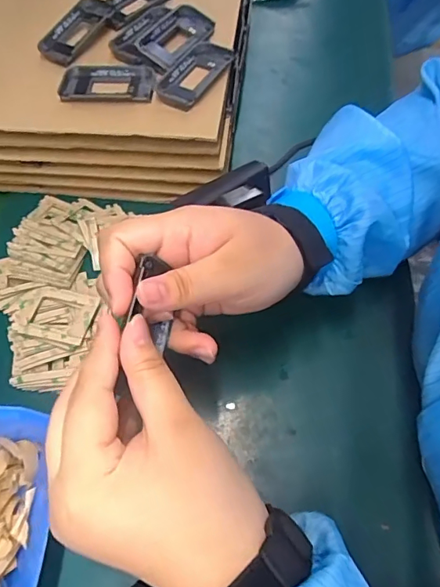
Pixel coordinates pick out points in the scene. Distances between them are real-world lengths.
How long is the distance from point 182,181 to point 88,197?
0.301 ft

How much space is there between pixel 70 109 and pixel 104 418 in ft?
0.936

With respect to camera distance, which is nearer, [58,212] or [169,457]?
[169,457]

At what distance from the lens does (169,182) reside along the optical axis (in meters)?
0.401

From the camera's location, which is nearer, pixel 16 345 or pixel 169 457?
pixel 169 457

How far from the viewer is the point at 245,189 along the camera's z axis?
0.317 meters

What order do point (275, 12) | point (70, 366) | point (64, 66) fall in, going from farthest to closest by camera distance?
point (275, 12) > point (64, 66) > point (70, 366)

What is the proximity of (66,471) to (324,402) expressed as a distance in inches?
7.91

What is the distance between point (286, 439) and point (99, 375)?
0.160 m

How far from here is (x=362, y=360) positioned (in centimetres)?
35.8

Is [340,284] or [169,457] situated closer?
[169,457]

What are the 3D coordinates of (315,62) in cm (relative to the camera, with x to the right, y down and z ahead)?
(11.9, -28.6, 58.5)

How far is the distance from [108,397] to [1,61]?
35.8 centimetres

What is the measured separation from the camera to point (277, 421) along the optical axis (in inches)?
13.00

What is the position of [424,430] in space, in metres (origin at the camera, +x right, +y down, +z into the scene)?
(0.122, 0.082, 0.281)

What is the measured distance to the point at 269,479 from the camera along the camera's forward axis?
31.2cm

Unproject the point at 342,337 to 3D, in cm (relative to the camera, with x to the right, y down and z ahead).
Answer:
(9.5, 3.4, 36.4)

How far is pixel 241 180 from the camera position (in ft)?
1.062

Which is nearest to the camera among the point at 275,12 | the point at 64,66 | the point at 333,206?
the point at 333,206

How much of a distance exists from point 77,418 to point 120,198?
10.40 inches

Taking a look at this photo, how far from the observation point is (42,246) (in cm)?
39.1

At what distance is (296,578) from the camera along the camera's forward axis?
7.83 inches

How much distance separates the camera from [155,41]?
40.5cm
